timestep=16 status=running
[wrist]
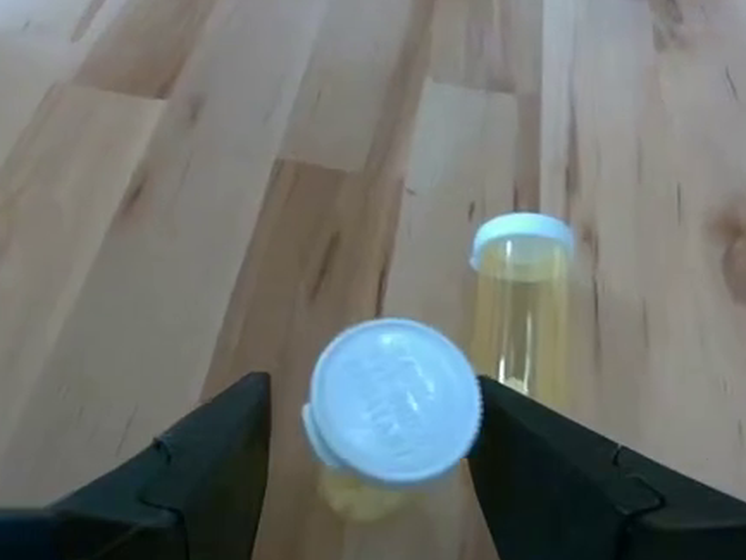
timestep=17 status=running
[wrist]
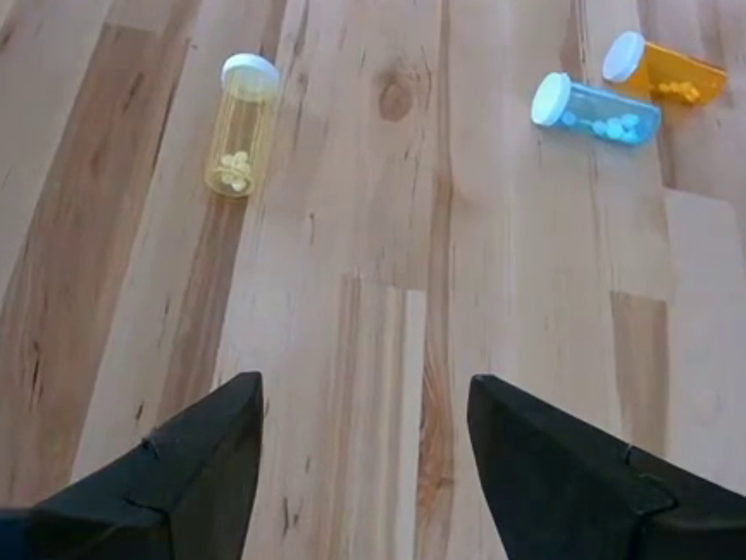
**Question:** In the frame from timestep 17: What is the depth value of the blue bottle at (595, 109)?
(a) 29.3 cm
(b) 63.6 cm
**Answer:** a

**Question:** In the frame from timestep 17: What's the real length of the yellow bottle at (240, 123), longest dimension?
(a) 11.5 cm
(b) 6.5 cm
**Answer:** b

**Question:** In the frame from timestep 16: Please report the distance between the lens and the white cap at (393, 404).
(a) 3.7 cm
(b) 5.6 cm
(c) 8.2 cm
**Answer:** c

